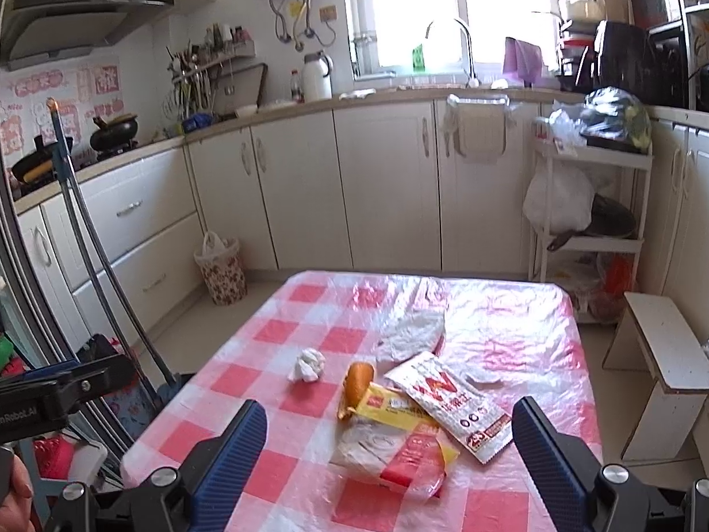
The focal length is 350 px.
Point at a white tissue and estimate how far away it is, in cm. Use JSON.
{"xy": [419, 332], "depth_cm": 46.0}
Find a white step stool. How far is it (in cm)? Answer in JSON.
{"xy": [652, 339], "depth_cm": 63.8}
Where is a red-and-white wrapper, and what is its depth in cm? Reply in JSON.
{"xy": [464, 412], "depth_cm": 34.0}
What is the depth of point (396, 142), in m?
1.151
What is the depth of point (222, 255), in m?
1.363
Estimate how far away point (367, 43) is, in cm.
144.2
